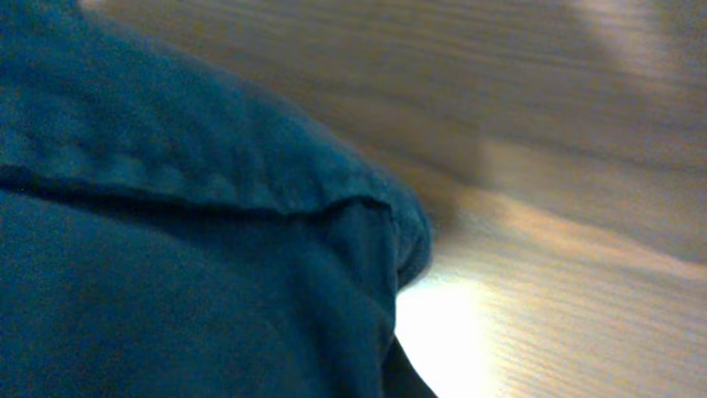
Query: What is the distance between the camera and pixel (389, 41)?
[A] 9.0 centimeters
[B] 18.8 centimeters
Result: [B]
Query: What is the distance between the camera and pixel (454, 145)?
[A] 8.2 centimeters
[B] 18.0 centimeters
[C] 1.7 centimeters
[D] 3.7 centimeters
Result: [B]
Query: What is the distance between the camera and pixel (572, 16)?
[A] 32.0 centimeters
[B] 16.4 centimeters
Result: [B]
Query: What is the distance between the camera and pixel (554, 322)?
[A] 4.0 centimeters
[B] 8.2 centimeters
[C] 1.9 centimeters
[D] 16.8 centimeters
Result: [D]
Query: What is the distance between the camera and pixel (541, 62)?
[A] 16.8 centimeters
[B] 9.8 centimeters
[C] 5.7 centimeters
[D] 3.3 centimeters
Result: [A]
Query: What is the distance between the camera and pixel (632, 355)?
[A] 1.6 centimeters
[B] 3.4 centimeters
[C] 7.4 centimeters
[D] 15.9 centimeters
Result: [D]
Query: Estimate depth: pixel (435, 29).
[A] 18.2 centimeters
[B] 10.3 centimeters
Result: [A]
